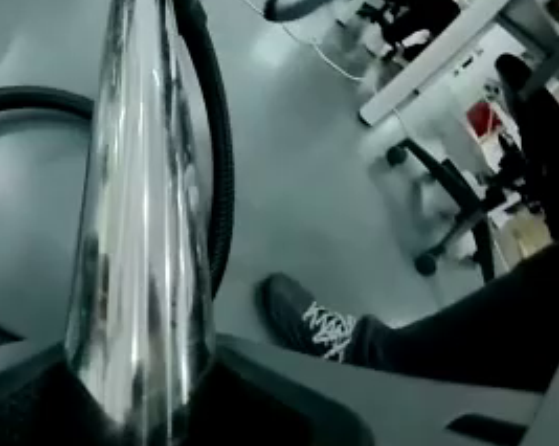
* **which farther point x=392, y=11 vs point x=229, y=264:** point x=392, y=11
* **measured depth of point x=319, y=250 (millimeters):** 698
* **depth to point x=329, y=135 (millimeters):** 964
